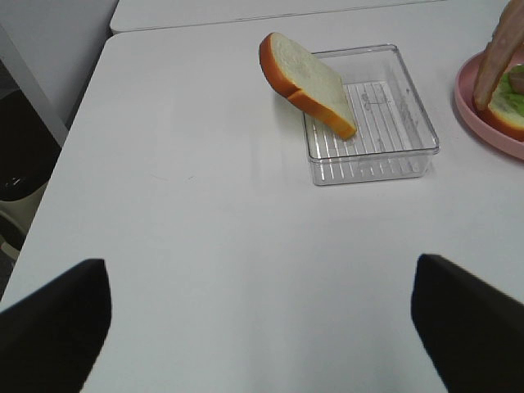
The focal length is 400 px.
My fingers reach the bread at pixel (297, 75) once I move 1.8 inches to the right, 0.8 inches up and 13.8 inches forward.
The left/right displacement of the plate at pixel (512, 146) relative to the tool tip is 10.6 inches to the right.
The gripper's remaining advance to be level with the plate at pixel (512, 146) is 12.0 inches.
